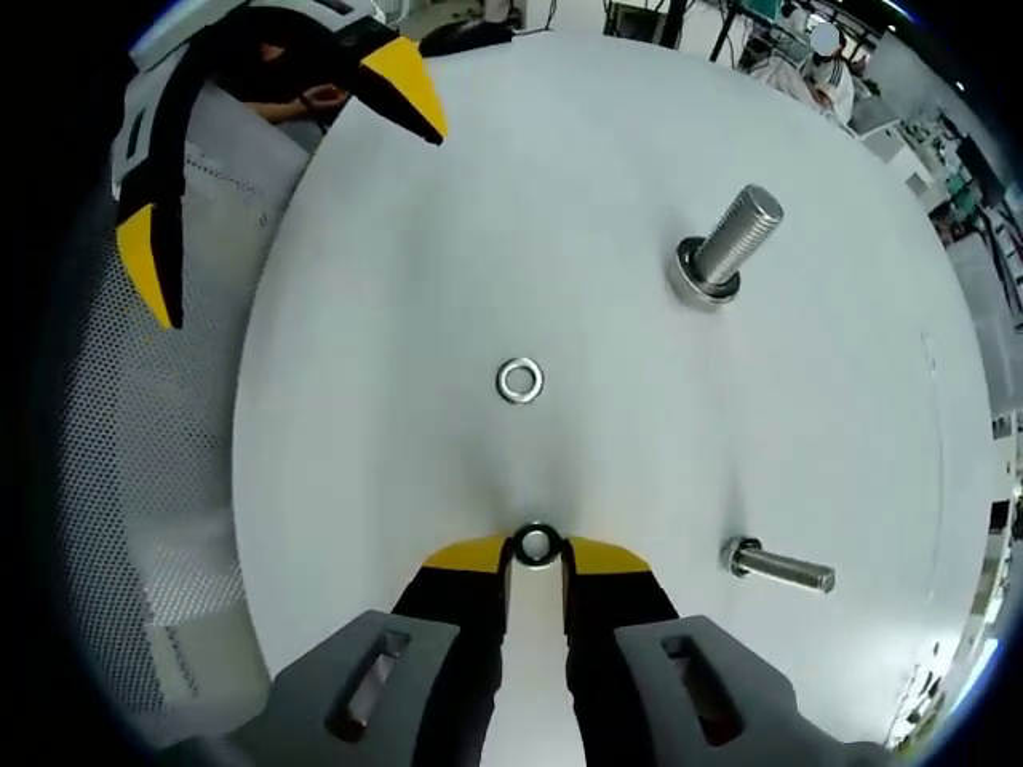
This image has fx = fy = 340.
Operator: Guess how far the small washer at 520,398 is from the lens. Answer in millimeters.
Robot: 131 mm
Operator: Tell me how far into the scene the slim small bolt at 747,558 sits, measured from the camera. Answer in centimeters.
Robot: 10.4 cm
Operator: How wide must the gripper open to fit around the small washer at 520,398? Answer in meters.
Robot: 0.018 m
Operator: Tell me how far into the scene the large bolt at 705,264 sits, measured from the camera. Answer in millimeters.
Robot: 121 mm
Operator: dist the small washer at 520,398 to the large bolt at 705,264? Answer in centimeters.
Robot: 9.7 cm
